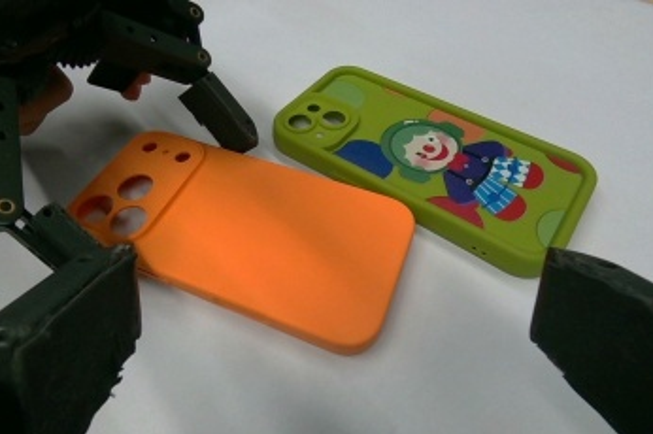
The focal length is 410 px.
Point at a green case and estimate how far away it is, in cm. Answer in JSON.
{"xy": [493, 187], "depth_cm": 19.0}
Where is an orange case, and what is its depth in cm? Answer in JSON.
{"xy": [268, 238], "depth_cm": 17.7}
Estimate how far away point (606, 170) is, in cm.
20.8
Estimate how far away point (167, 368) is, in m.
0.157
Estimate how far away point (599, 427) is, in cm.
13.8
